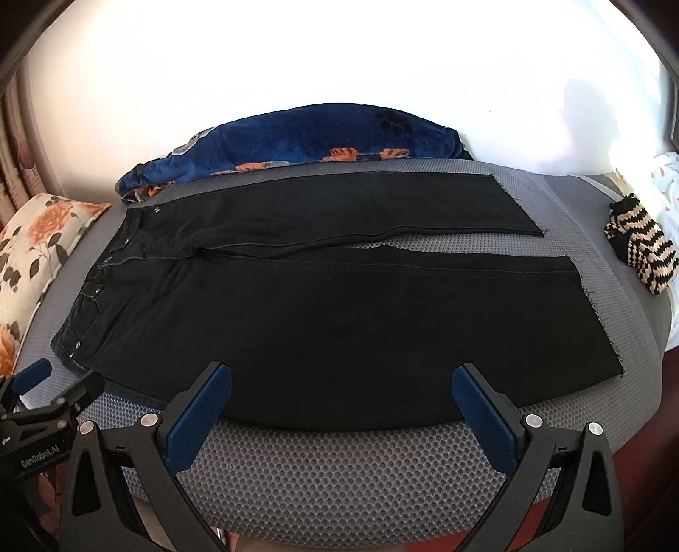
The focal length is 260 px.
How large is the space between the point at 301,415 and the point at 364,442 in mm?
53

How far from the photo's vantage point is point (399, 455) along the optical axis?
0.531 ft

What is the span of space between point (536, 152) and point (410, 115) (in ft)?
1.252

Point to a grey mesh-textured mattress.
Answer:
[340,476]

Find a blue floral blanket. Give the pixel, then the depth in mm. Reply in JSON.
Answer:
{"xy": [297, 145], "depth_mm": 449}

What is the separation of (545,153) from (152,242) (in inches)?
36.05

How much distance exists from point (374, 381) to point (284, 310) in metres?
0.112

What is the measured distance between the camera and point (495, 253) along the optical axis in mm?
294

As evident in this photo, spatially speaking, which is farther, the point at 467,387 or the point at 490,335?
the point at 490,335

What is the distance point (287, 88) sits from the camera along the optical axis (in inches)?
16.89

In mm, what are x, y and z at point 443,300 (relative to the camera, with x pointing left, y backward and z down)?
(-104, -252, 13)

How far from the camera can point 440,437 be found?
0.551ft

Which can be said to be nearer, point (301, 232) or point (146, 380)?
point (146, 380)

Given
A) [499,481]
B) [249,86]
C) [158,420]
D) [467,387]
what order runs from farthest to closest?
1. [249,86]
2. [499,481]
3. [467,387]
4. [158,420]

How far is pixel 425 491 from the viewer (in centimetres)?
13.9

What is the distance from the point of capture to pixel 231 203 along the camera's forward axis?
39.7cm

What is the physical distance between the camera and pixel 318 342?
230mm

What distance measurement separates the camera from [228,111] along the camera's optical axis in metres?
0.456

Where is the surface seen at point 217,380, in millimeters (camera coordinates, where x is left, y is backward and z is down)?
(51, -95, 39)
